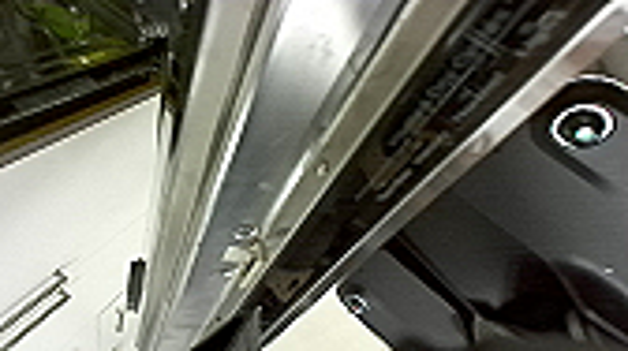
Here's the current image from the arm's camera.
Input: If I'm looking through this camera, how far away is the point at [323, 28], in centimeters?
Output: 11.7 centimeters
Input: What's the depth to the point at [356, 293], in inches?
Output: 29.0 inches
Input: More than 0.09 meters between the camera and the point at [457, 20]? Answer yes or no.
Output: yes
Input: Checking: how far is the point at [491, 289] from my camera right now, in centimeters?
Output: 58.5 centimeters
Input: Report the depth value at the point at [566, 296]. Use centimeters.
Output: 47.8 centimeters
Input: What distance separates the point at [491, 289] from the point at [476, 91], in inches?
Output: 22.2 inches
